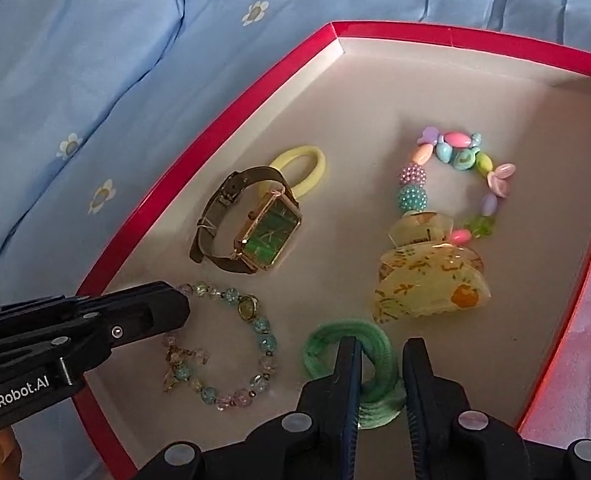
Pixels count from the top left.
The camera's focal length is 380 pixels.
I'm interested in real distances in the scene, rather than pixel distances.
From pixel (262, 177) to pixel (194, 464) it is 158 millimeters.
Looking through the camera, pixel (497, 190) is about 142 millimeters away.
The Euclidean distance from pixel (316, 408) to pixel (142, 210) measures 166 millimeters.
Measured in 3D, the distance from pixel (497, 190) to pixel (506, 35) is 102 millimeters.
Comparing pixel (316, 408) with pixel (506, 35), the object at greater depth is pixel (506, 35).
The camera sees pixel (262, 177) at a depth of 205 millimeters.
